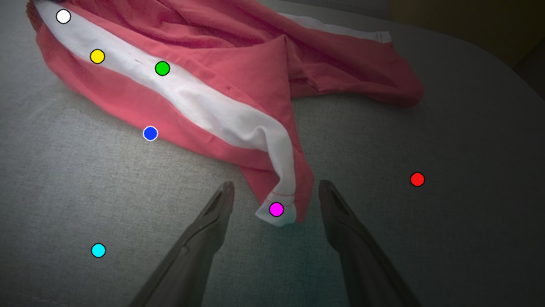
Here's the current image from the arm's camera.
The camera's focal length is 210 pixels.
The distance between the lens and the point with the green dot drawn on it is 14.8 cm.
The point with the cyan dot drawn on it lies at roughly 12.1 cm from the camera.
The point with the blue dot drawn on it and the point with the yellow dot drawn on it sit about 6.4 cm from each other.
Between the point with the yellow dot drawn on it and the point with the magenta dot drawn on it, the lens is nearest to the point with the magenta dot drawn on it.
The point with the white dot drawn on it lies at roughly 14.3 cm from the camera.
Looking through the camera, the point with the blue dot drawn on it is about 15.4 cm away.
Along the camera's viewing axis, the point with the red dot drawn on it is 16.1 cm out.
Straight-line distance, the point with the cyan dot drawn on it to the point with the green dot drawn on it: 12.6 cm.
